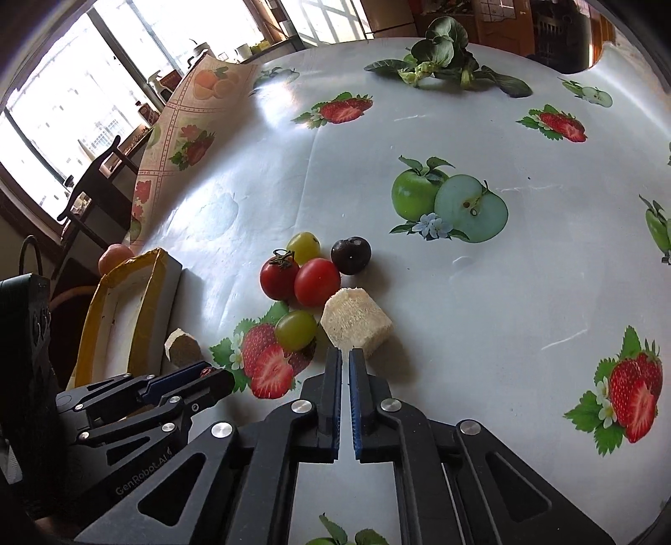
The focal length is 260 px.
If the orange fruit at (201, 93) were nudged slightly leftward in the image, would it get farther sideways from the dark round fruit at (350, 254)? yes
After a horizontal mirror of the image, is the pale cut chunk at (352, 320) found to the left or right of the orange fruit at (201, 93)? left
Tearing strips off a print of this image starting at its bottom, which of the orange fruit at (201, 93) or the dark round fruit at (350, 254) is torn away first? the dark round fruit
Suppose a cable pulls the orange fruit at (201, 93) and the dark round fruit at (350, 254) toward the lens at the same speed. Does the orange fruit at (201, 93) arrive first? no
